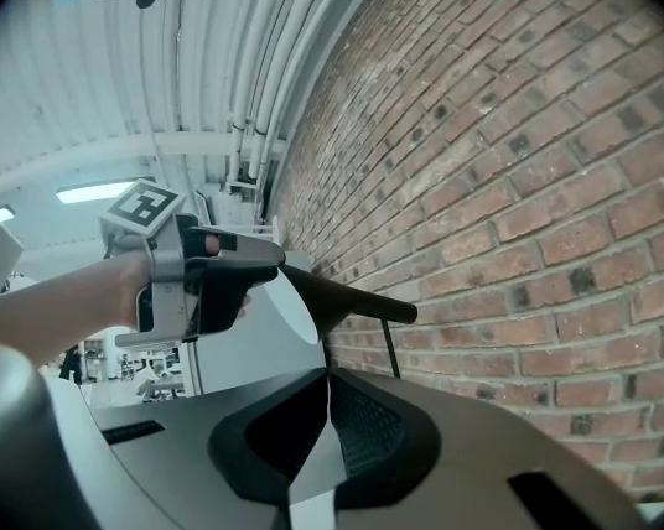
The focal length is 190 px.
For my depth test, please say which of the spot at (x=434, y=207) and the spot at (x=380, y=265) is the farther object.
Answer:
the spot at (x=380, y=265)
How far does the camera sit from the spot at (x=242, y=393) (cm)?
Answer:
6.9 cm
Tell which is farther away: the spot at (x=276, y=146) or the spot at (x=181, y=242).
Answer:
the spot at (x=276, y=146)
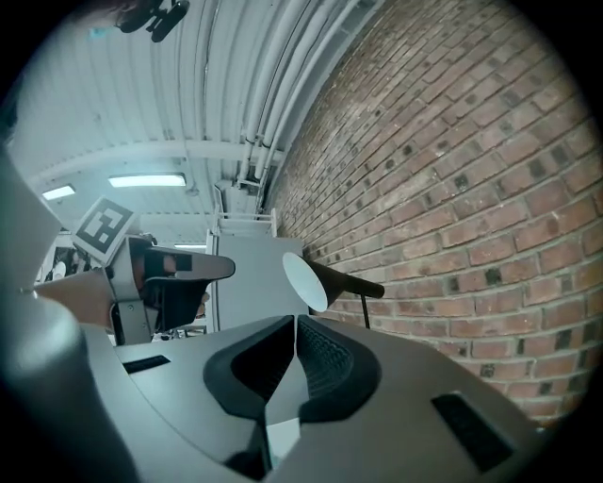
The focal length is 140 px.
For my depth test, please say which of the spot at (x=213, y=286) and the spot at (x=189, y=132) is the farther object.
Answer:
the spot at (x=189, y=132)
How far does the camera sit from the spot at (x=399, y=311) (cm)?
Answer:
36.9 cm
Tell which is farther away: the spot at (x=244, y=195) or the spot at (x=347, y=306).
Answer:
the spot at (x=244, y=195)
